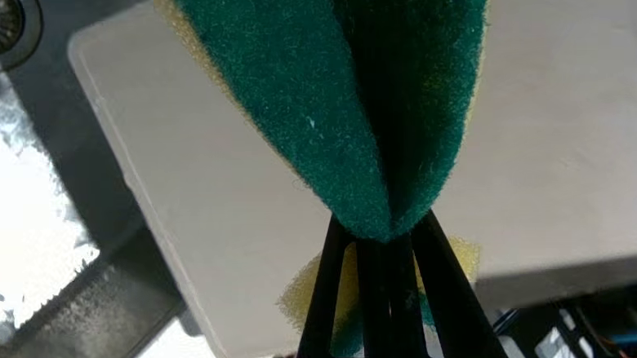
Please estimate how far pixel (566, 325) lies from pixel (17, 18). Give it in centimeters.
Roughly 72.0 cm.

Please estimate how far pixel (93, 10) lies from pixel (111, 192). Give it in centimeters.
Roughly 19.9 cm.

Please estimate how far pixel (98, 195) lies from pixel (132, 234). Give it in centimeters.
Roughly 5.7 cm.

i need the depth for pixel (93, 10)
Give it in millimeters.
Roughly 601 mm.

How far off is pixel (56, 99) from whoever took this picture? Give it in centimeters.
Roughly 58.1 cm.

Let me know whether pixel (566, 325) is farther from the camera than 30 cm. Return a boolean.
True

